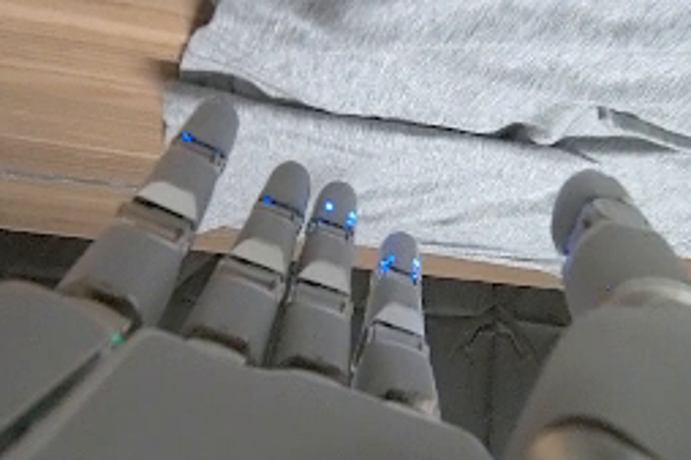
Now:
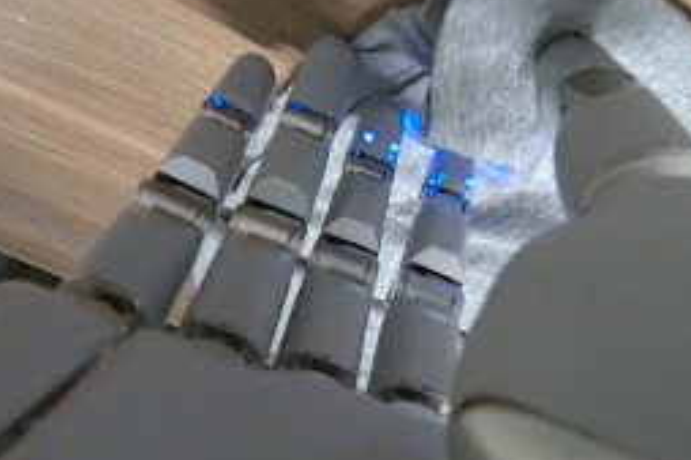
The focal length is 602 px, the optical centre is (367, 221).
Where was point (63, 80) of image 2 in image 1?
out of view
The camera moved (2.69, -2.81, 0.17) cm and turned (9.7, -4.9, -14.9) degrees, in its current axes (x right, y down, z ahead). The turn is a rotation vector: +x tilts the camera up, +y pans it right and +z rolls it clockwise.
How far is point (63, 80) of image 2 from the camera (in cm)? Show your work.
In image 1: out of view, so can't triangulate
Estimated depth ≈ 25.9 cm
